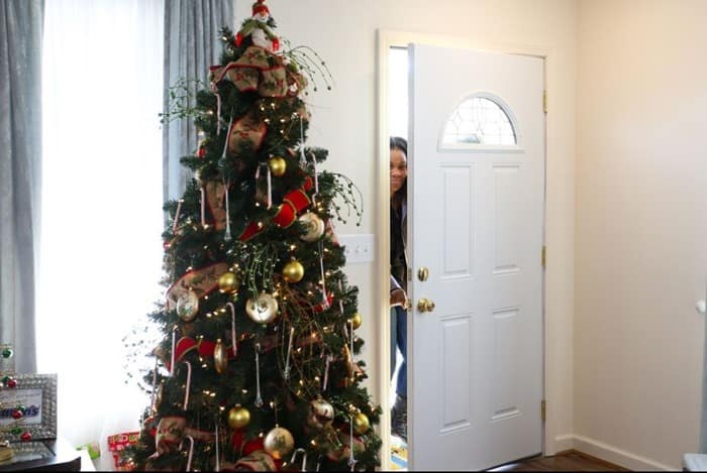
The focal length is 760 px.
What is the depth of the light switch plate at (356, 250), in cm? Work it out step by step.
Edges: (338, 240), (374, 240)
Physical size ≈ 16.0 cm
Apparent size = 374 − 338 = 36 px
Depth = focal length × physical size ÷ apparent size = 760 × 16.0 ÷ 36 = 337.8 cm
